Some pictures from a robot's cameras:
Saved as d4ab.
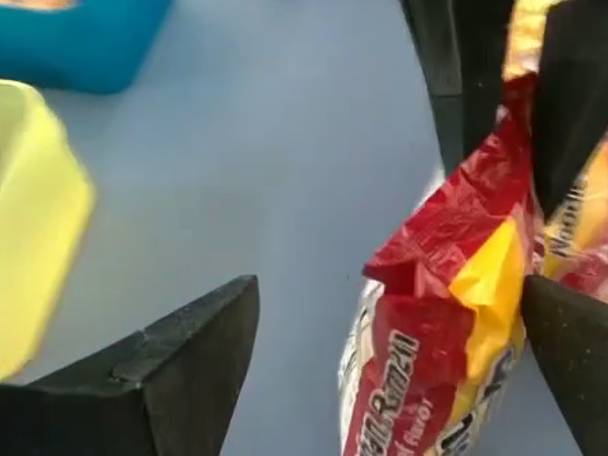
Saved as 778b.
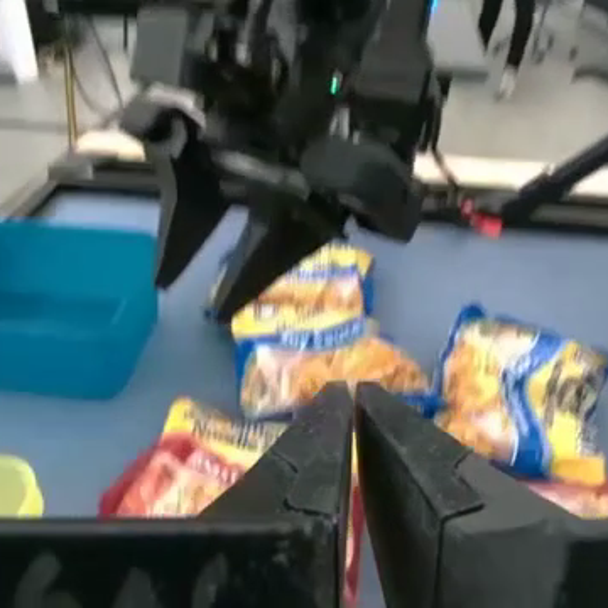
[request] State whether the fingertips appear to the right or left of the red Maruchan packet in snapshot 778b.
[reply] right
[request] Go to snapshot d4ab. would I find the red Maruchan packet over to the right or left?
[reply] right
